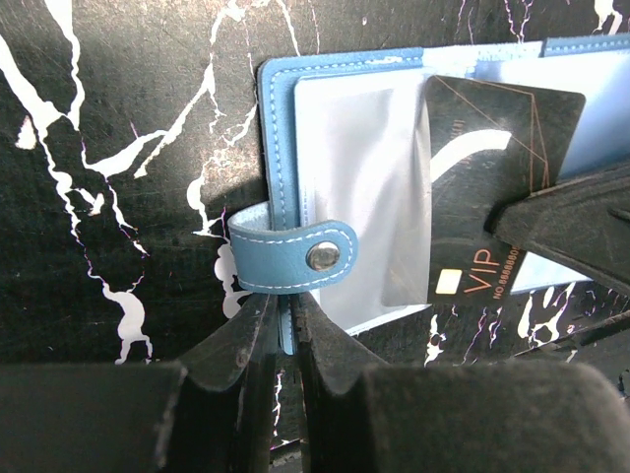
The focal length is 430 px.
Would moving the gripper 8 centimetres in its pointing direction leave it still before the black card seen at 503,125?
no
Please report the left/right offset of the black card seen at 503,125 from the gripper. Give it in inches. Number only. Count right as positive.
3.0
